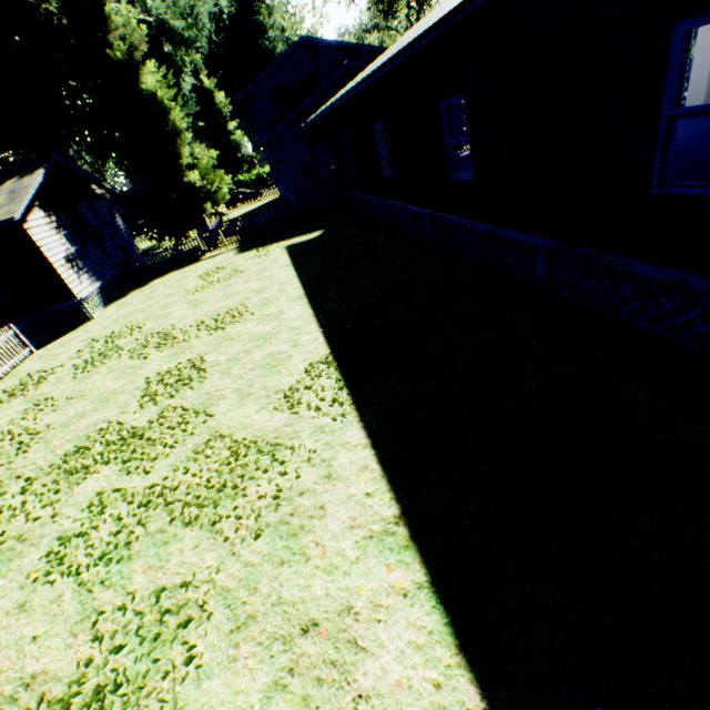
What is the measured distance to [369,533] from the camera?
3.85 metres

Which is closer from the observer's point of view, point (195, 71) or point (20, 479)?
point (20, 479)

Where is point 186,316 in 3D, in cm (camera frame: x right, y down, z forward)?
(-579, -132, 1223)

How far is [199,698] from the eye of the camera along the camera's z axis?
3.05m

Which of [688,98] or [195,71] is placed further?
[195,71]

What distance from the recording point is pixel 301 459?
5.05 m

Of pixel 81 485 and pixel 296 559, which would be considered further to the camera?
pixel 81 485

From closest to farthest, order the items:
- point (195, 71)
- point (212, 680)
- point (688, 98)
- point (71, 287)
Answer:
point (212, 680)
point (688, 98)
point (71, 287)
point (195, 71)

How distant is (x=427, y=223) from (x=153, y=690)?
11169 mm

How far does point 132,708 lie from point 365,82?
10.9m

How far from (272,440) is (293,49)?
3206 centimetres

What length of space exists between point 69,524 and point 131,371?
5.08m

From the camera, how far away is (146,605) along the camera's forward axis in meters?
3.89

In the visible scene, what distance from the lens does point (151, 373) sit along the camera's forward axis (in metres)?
9.08

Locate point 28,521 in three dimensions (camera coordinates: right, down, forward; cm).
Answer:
(-516, 264, 561)

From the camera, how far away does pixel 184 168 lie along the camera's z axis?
70.1 feet

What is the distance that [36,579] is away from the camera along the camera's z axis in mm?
4590

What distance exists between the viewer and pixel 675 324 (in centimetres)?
517

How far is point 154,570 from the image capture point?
4.22 metres

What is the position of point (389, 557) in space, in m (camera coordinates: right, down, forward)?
(0.35, 2.04, 3.58)

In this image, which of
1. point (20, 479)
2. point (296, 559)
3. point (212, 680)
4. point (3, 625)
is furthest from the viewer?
point (20, 479)

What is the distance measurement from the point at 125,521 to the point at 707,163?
12518 mm

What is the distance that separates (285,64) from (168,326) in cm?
2565
